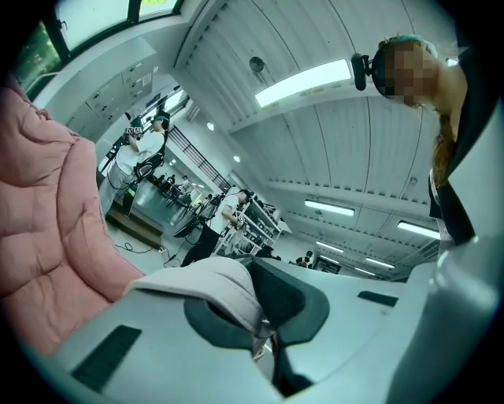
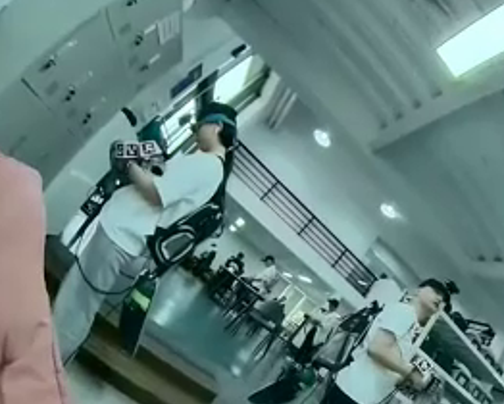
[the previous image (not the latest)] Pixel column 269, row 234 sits 13 feet from the camera.
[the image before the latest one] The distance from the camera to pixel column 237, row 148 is 10 feet.
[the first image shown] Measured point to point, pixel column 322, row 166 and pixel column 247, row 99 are 7 feet apart.
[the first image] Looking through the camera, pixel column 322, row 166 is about 7 feet away.
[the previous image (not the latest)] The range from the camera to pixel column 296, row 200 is 13 feet.
